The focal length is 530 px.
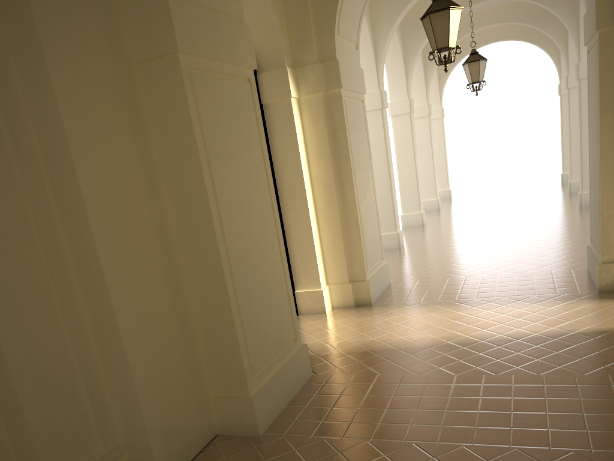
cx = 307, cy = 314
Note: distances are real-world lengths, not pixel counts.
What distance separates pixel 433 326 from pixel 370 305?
1786 mm

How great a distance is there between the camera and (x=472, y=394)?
17.7 ft

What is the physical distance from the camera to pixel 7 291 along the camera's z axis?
371cm

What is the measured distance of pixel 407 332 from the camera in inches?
296

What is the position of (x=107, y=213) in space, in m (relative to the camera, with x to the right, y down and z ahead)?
(-1.58, -0.79, 4.16)

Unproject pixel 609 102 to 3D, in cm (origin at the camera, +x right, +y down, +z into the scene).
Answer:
(411, -287, 713)

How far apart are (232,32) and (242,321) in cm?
285

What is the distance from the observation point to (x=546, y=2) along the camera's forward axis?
14.4 metres

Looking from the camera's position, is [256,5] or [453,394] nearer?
[453,394]

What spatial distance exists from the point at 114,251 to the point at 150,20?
194cm

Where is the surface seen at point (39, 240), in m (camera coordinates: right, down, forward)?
(-2.01, -0.56, 3.96)

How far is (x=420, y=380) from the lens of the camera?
5.92m

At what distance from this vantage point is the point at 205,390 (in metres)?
5.29

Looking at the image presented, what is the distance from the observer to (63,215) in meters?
4.07

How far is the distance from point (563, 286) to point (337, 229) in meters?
3.77

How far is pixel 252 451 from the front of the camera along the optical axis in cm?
502

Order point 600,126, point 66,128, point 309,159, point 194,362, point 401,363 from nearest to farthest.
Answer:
point 66,128, point 194,362, point 401,363, point 600,126, point 309,159

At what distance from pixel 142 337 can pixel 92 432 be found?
2.89ft

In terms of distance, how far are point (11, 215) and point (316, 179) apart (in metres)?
5.77

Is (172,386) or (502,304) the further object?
(502,304)

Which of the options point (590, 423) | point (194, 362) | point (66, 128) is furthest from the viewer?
point (194, 362)

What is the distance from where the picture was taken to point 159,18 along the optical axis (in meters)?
4.30

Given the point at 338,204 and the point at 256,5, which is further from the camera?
the point at 338,204
